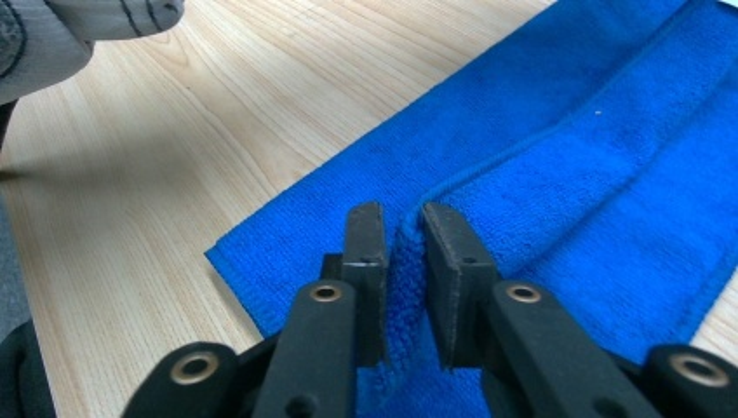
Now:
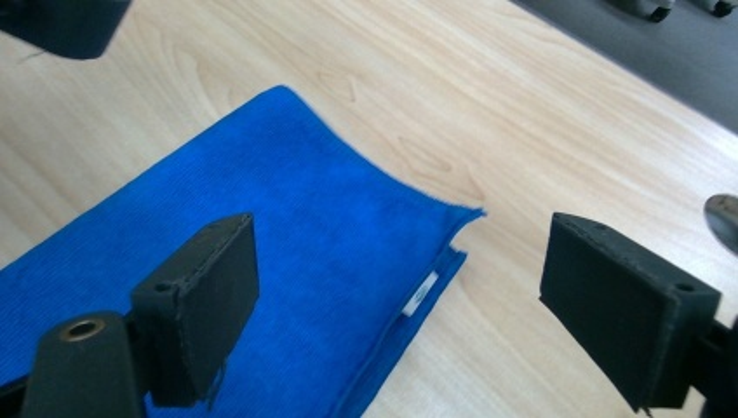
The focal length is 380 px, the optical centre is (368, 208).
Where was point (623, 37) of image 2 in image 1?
out of view
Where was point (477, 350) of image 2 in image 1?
out of view
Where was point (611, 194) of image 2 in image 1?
out of view
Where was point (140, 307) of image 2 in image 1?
on the gripper
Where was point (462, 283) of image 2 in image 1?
out of view
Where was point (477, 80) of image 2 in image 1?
out of view
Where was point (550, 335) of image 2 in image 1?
out of view
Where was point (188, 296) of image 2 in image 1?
on the gripper
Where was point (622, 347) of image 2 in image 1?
on the gripper
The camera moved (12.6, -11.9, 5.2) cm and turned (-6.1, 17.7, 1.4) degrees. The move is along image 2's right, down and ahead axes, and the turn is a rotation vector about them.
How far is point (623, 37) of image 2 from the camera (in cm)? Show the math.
Match in image 1: out of view, so can't triangulate
Depth ~ 137.3 cm
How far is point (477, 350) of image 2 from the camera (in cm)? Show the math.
Match in image 1: out of view, so can't triangulate
Depth ~ 17.3 cm
